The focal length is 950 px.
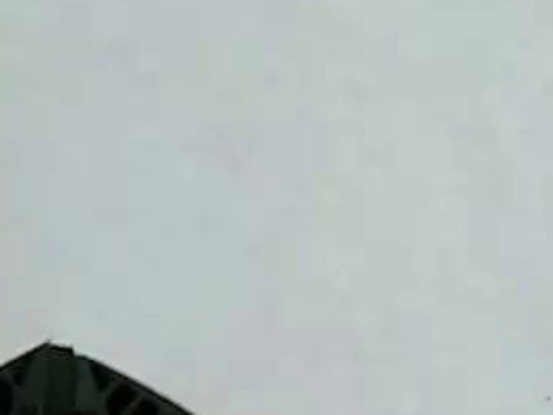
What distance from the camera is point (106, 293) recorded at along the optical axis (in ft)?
0.595

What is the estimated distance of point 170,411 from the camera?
11.2 cm

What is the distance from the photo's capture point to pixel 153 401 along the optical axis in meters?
0.114

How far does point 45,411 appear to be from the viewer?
0.114m

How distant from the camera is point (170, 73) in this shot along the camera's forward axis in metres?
0.172

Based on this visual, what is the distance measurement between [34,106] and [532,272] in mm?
99

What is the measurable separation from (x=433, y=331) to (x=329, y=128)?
1.79 inches

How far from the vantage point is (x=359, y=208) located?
0.183 meters

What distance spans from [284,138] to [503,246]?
4.6cm

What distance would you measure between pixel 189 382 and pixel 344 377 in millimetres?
30

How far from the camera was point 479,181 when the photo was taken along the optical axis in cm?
18.5

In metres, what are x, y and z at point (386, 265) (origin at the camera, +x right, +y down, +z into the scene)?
(0.021, 0.011, 0.187)

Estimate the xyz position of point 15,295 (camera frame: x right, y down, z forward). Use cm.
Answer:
(-5.0, 1.7, 17.9)

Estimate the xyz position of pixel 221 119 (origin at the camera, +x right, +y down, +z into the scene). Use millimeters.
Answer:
(-10, -16, 175)

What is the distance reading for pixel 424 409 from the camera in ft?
0.643

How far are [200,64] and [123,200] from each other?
29mm

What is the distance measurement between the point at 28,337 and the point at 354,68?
0.080 metres

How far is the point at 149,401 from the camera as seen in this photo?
0.114 metres
